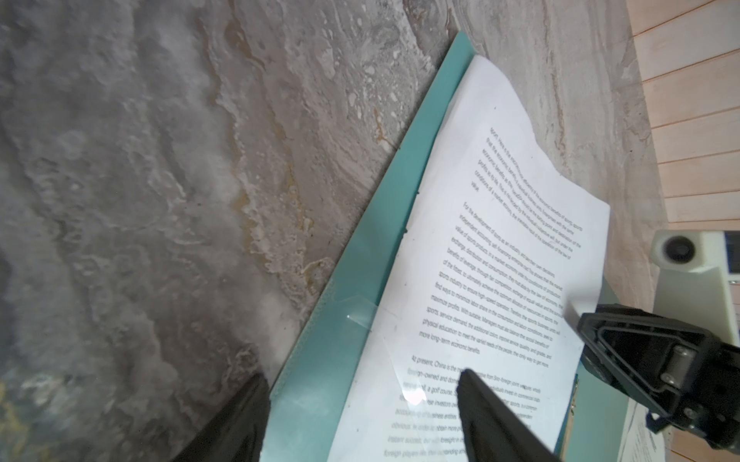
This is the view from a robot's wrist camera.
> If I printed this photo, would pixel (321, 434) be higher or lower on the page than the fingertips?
lower
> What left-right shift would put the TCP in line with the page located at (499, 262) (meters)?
right: 0.092 m
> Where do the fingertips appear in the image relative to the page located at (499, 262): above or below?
below
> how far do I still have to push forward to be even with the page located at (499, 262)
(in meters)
roughly 0.083 m
